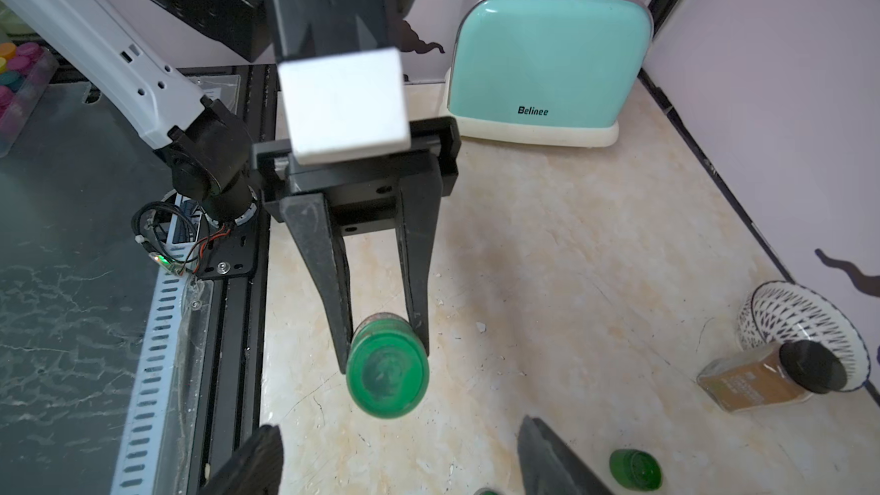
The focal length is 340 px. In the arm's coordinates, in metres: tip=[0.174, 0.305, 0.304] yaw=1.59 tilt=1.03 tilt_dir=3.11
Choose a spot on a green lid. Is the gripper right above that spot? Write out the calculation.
Green lid: at (388, 373)
Where the gripper would land: (376, 467)
Gap right in the picture ≈ -0.003 m
Gap up in the picture ≈ 0.025 m
Picture right, in the arm's axes = (cos(yaw), sin(yaw)) = (cos(1.59), sin(1.59)) = (-0.019, 1.000)
Picture up, in the arm's axes = (-sin(yaw), cos(yaw)) = (-1.000, -0.019)
Move = gap right * picture right + gap up * picture up = -0.003 * (-0.019, 1.000) + 0.025 * (-1.000, -0.019) = (-0.025, -0.003) m
New position = tip + move = (0.174, 0.305) + (-0.025, -0.003) = (0.149, 0.302) m
Length of the move = sqrt((-0.025)^2 + (-0.003)^2) = 0.025 m
Lined up (within 0.02 m)? 0.025 >= 0.02, so no
